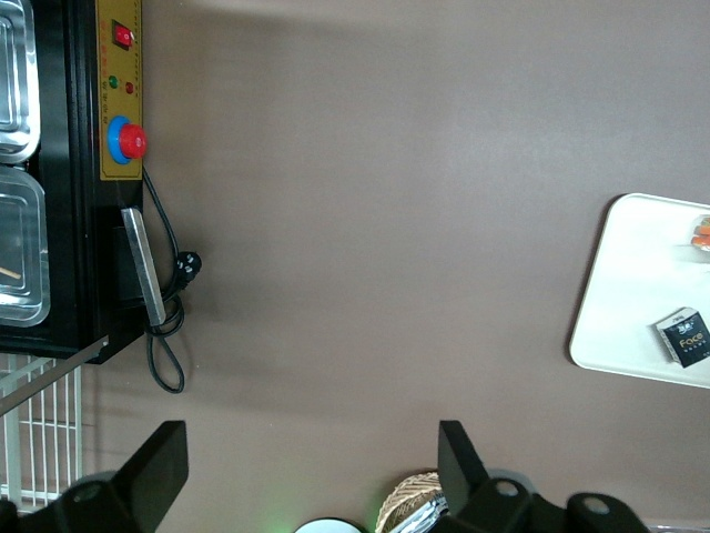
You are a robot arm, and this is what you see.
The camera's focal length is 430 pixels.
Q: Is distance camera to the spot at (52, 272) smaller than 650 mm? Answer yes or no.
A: Yes.
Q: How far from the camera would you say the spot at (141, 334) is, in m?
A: ~0.606 m.
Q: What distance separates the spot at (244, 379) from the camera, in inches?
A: ~25.5 in.
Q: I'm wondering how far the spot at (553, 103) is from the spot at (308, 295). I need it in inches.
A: ~16.2 in.
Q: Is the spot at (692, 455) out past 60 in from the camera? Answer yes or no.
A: No.
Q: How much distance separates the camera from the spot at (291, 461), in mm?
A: ~674 mm.
